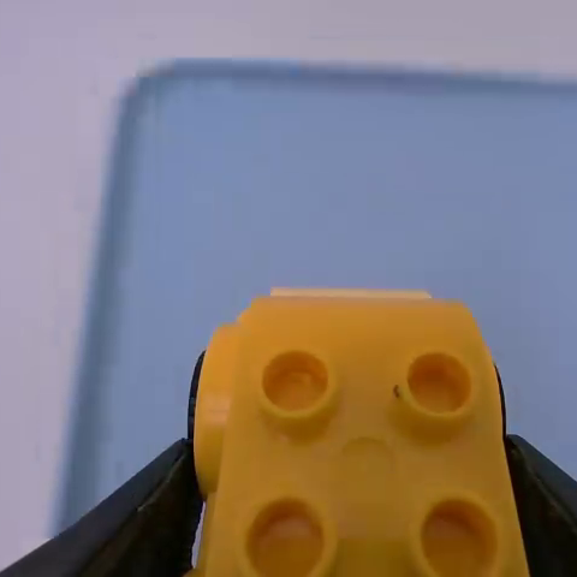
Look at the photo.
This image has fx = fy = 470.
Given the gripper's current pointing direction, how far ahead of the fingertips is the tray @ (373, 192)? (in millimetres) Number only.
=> 145
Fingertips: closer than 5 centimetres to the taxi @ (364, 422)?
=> Yes
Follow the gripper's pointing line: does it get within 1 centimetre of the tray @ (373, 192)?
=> No
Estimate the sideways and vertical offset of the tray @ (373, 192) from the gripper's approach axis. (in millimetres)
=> 10 right / 20 up
